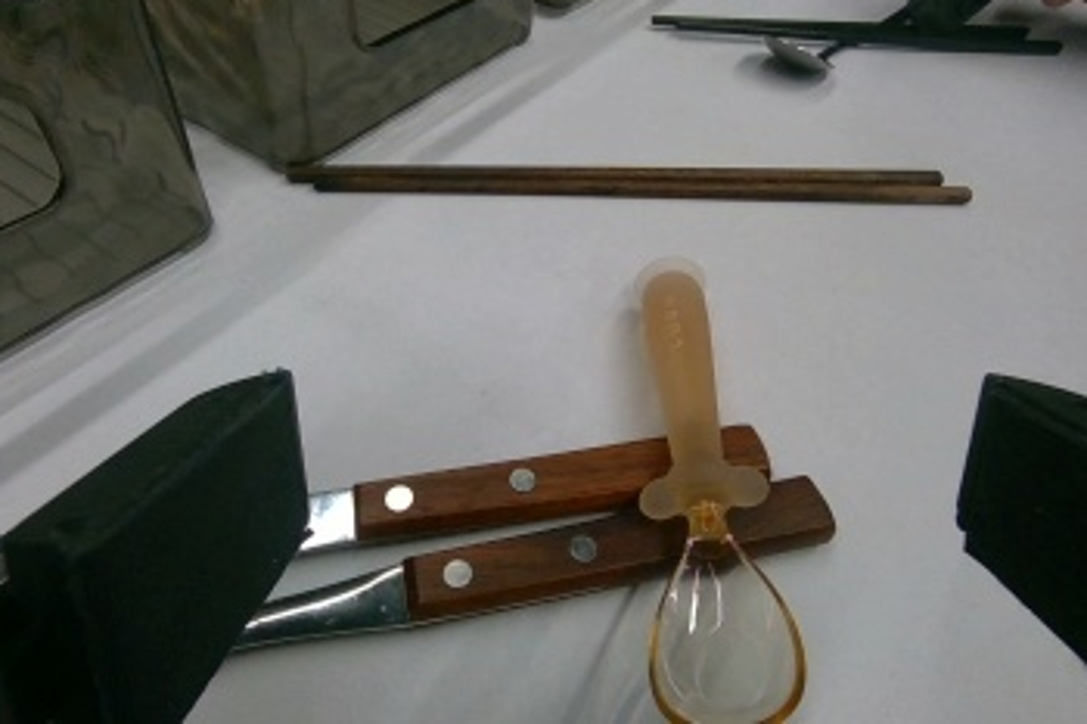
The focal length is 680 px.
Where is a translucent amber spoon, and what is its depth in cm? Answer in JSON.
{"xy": [725, 638], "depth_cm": 12.8}
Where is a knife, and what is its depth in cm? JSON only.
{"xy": [582, 483], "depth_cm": 15.5}
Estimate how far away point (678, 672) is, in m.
0.124
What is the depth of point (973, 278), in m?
0.242
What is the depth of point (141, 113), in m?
0.166
